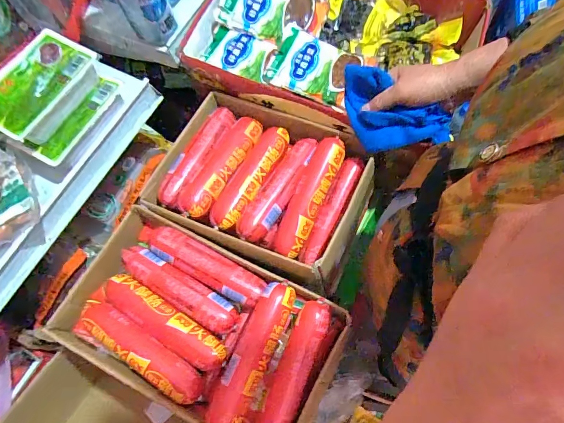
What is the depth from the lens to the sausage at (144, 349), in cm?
46.9
